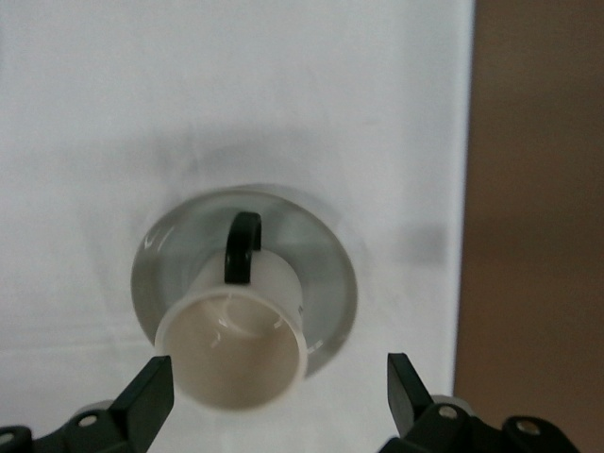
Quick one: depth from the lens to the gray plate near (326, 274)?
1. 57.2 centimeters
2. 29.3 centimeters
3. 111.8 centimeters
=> 2. 29.3 centimeters
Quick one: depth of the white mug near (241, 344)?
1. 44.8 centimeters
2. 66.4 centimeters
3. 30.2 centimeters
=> 3. 30.2 centimeters
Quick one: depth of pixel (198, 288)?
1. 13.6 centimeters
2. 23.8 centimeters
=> 2. 23.8 centimeters
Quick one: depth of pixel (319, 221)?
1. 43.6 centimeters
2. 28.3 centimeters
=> 2. 28.3 centimeters
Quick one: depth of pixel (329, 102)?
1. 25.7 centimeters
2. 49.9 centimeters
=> 1. 25.7 centimeters
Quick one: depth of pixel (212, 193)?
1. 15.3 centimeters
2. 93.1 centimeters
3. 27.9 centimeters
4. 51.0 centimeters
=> 3. 27.9 centimeters
